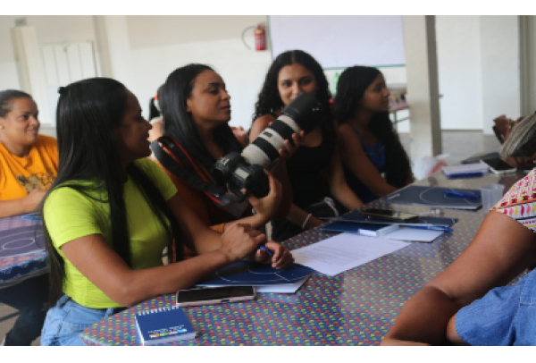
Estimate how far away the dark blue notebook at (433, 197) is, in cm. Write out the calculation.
Opposite edges: (386, 196), (482, 203)
Physical size across the line of sight ≈ 34.8 cm
Apparent size = √((482 − 386)² + (203 − 196)²) = 96 px
Focal length ≈ 580 px
Distance = focal length × physical size / apparent size = 580 × 34.8 / 96 = 210.2 cm
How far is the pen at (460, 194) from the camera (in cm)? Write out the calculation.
Opposite edges: (444, 192), (480, 196)
Physical size across the line of sight ≈ 13.0 cm
Apparent size = √((480 − 444)² + (196 − 192)²) = 36 px
Distance = focal length × physical size / apparent size = 580 × 13.0 / 36 = 209.4 cm
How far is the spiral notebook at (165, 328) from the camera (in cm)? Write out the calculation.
Opposite edges: (136, 330), (191, 321)
Physical size across the line of sight ≈ 10.8 cm
Apparent size = √((191 − 136)² + (330 − 321)²) = 56 px
Distance = focal length × physical size / apparent size = 580 × 10.8 / 56 = 111.9 cm
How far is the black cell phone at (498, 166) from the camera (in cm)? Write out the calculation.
Opposite edges: (480, 160), (515, 170)
Physical size across the line of sight ≈ 15.9 cm
Apparent size = √((515 − 480)² + (170 − 160)²) = 36 px
Distance = focal length × physical size / apparent size = 580 × 15.9 / 36 = 256.2 cm
